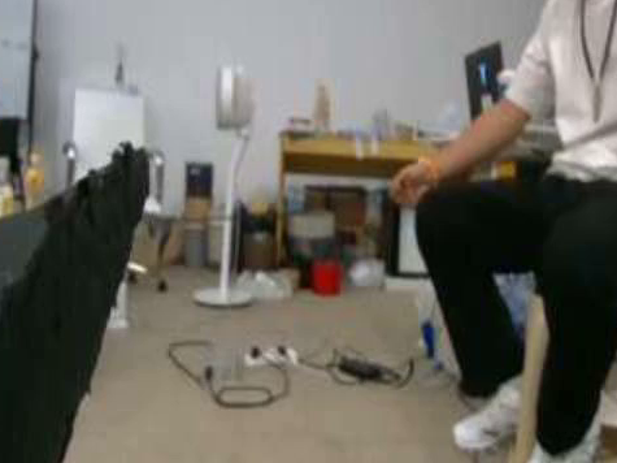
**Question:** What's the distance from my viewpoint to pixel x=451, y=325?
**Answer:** 1.5 meters.

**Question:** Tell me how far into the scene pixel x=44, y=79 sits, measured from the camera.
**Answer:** 5.0 meters.

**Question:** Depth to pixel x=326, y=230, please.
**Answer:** 4.4 meters.

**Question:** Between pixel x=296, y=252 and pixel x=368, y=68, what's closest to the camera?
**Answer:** Pixel x=296, y=252.

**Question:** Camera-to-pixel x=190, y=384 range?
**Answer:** 2.3 meters.

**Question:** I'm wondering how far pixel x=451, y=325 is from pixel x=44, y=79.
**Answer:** 4.4 meters.

